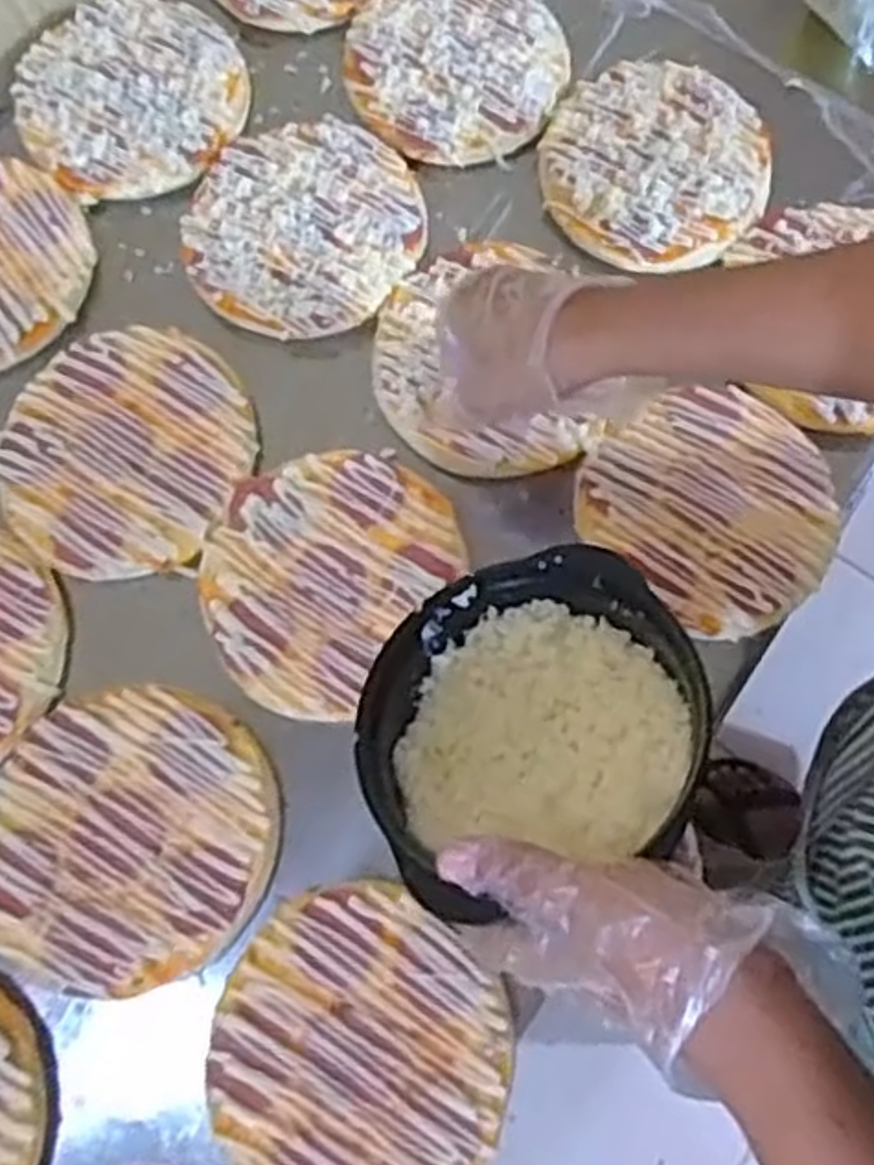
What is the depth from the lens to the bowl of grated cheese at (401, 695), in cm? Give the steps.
Edge pixels: (361, 796), (702, 661)
Actual span across the line of sight ~ 15.7 cm
Span in pixels = sqrt((702 - 361)**2 + (796 - 661)**2) = 367 px
Focal length ~ 1070 px
Depth = focal length * actual span / span in pixels = 1070 * 15.7 / 367 = 45.8 cm
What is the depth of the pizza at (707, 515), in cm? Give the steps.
Edge pixels: (599, 426), (802, 603)
Actual span across the line of sight ~ 15.7 cm
Span in pixels = sqrt((802 - 599)**2 + (603 - 426)**2) = 269 px
Depth = focal length * actual span / span in pixels = 1070 * 15.7 / 269 = 62.4 cm
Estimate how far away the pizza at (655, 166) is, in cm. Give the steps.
Edge pixels: (537, 166), (772, 166)
Actual span across the line of sight ~ 15.4 cm
Span in pixels = 772 - 537 = 235 px
Depth = focal length * actual span / span in pixels = 1070 * 15.4 / 235 = 70.1 cm
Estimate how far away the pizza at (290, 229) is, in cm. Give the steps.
Edge pixels: (180, 229), (429, 229)
Actual span across the line of sight ~ 15.9 cm
Span in pixels = 429 - 180 = 249 px
Depth = focal length * actual span / span in pixels = 1070 * 15.9 / 249 = 68.3 cm
